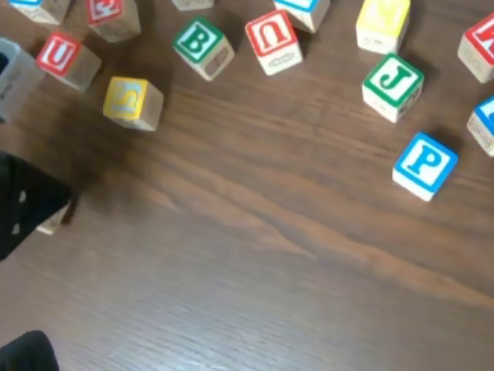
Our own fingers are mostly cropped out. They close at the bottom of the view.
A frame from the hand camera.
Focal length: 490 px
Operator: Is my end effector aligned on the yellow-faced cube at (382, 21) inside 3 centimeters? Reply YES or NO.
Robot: NO
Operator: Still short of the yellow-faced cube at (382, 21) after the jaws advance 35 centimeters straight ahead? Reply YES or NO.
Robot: NO
